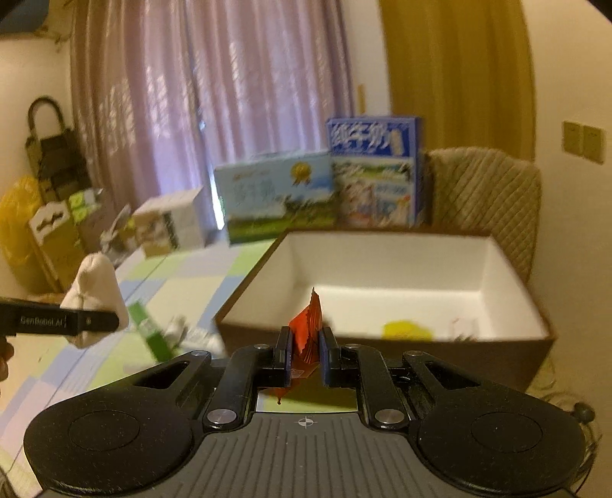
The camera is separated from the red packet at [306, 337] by 4.6 in.
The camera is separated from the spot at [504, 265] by 13.0 in.
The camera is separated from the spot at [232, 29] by 45.6 in.
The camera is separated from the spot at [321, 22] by 43.5 in.
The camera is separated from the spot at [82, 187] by 61.1 in.
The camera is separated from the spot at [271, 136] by 59.8 in.
